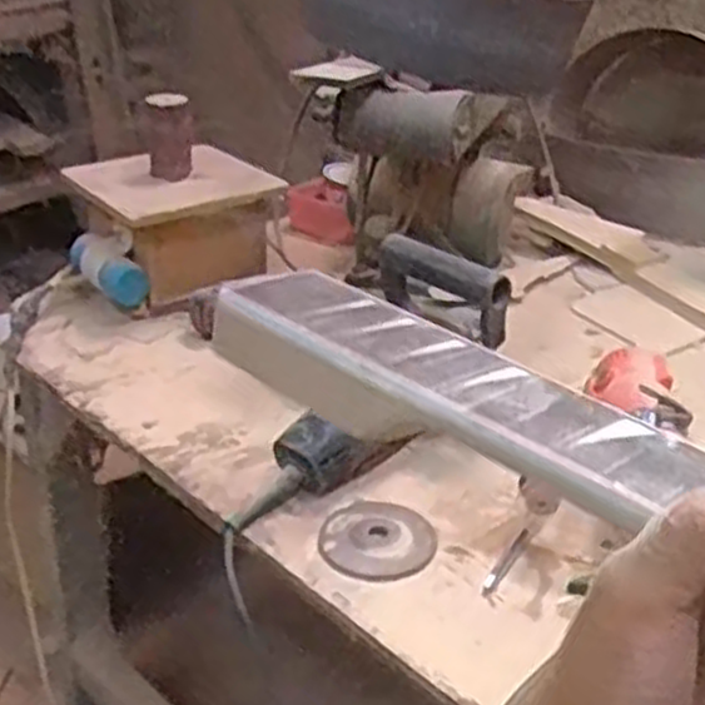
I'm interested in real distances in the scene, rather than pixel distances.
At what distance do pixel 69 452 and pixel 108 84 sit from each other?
1112 mm

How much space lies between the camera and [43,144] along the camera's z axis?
2028 mm

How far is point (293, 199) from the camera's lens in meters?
1.283

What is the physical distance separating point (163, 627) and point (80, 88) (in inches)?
44.94

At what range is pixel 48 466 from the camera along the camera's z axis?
45.40 inches

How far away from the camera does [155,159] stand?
106.5cm

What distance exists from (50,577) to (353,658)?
0.452 meters

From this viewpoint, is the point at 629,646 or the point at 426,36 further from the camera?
the point at 426,36

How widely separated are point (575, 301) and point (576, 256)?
125 millimetres

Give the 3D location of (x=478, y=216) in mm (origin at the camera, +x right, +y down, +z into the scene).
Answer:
(145, -157, 1113)

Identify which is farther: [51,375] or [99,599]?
[99,599]

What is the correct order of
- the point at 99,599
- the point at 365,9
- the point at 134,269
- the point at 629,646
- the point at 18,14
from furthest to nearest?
1. the point at 18,14
2. the point at 99,599
3. the point at 134,269
4. the point at 365,9
5. the point at 629,646

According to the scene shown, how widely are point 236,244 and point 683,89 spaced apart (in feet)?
2.251

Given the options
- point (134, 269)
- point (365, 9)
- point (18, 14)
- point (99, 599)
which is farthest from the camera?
point (18, 14)

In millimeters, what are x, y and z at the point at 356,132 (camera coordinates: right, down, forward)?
(3, -211, 925)

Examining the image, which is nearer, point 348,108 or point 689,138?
point 348,108

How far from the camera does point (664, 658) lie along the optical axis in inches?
10.95

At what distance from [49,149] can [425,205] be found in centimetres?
123.8

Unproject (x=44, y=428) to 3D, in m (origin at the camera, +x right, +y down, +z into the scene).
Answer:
(-0.370, 0.092, 1.137)

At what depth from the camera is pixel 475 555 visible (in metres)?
0.715

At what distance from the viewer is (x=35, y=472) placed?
1.166 m

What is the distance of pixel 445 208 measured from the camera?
3.627 ft

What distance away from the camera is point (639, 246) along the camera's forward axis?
1188 mm
